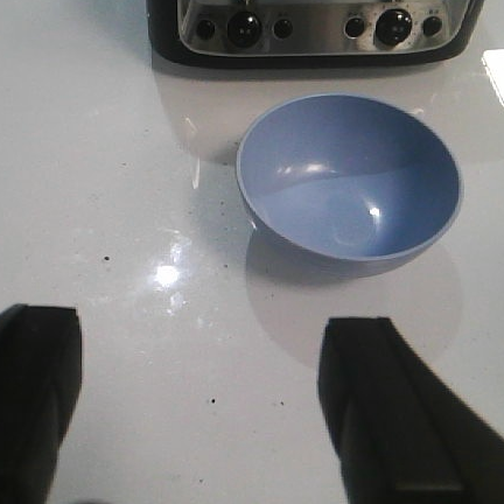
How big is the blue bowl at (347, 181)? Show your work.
Actual size ≈ 13.3 cm
Opposite edges: (245, 135), (447, 228)
Apparent size = √((447 − 245)² + (228 − 135)²) = 222 px
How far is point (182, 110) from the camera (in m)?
0.46
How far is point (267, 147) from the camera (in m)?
0.39
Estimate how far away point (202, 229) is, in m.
0.39
